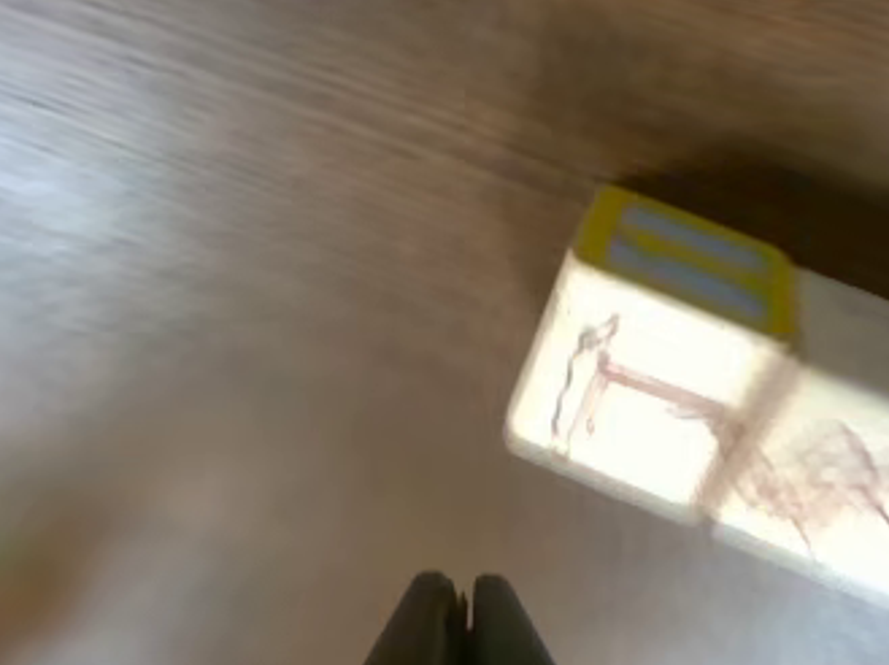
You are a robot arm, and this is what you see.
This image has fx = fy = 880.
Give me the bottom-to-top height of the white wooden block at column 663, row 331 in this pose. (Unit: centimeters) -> approximately 3.5 centimeters
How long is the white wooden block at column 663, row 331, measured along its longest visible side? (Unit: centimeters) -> approximately 3.9 centimeters
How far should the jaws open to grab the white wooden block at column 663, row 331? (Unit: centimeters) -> approximately 2.8 centimeters
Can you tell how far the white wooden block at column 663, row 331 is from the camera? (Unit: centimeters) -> approximately 10.6 centimeters
